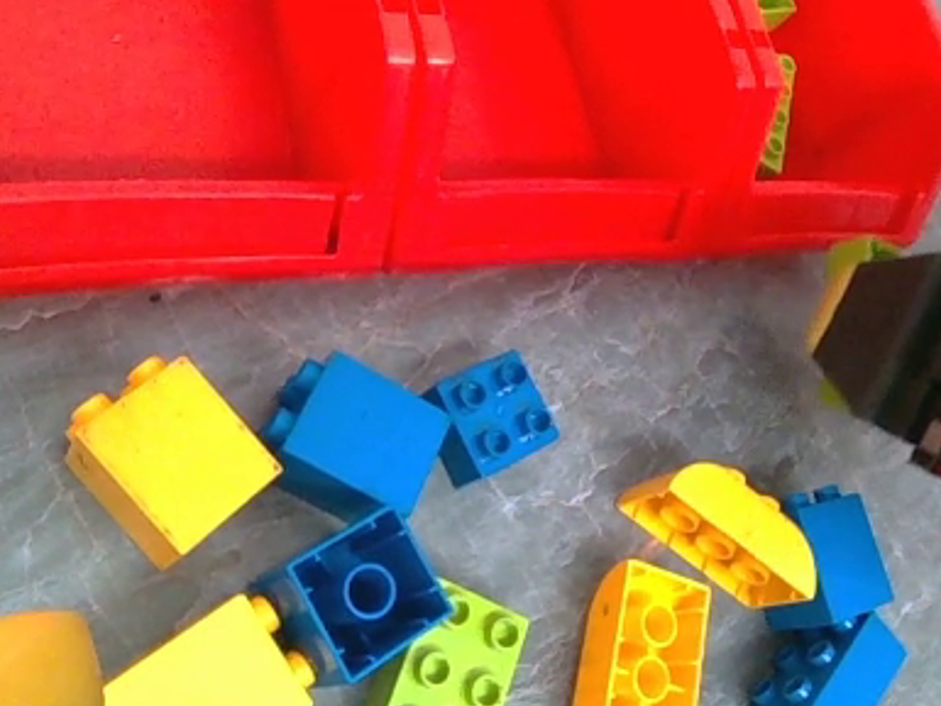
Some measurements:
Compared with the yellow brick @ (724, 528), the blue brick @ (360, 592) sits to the left in the photo.
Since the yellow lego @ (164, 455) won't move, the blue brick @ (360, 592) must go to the left in the image to meet it.
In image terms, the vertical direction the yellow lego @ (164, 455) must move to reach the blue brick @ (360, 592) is down.
